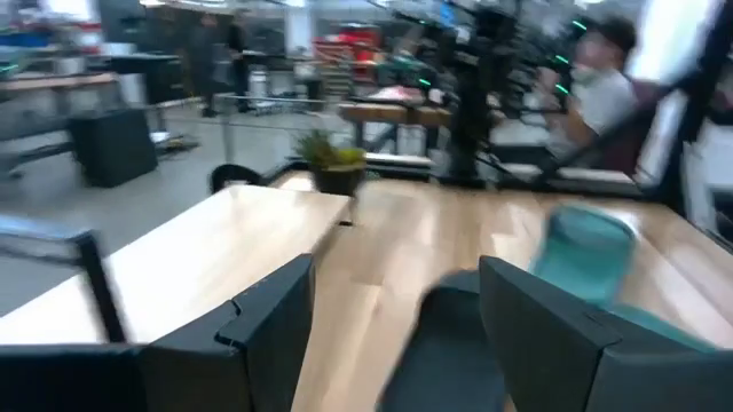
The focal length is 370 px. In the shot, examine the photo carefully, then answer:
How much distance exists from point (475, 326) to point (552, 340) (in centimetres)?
24.1

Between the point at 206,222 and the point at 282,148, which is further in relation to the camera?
the point at 282,148

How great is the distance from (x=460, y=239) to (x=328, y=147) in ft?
0.924

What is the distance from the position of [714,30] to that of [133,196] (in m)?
3.352

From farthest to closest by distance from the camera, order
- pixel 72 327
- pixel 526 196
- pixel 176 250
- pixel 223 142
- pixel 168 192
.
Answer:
1. pixel 223 142
2. pixel 168 192
3. pixel 526 196
4. pixel 176 250
5. pixel 72 327

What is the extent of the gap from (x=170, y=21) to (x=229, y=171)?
4.147 metres

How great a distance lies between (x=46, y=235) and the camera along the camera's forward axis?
146 millimetres

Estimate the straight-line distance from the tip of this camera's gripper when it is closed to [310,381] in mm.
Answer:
234

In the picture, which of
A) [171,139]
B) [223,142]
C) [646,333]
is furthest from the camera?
[223,142]

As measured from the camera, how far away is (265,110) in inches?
194.60

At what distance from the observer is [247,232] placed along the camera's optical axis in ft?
1.445

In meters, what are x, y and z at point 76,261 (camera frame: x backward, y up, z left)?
(-0.144, -0.020, 0.115)

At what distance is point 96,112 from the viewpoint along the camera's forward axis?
305.5cm

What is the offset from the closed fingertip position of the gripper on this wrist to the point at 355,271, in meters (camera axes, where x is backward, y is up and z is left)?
(-0.341, -0.057, 0.026)

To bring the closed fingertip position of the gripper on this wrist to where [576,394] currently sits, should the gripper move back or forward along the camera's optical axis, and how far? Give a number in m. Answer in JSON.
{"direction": "back", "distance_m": 0.046}

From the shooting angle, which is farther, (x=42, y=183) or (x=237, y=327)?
(x=42, y=183)

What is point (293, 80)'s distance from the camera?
190.51 inches

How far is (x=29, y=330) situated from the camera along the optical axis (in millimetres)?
281

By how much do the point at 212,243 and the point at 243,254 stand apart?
49mm

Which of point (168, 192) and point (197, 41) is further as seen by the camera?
point (197, 41)

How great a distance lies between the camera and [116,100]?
3.455m

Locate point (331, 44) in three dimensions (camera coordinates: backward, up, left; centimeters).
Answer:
(-469.7, 210.2, 47.7)

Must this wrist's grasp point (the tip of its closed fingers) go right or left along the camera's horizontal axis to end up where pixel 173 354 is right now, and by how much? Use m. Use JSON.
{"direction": "left", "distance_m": 0.032}

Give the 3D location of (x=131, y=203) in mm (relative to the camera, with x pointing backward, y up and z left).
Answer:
(-2791, 48, 1804)

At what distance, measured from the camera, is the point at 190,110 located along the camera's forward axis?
191.21 inches

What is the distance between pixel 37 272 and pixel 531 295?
259.8 cm

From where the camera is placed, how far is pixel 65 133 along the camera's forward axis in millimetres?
3122
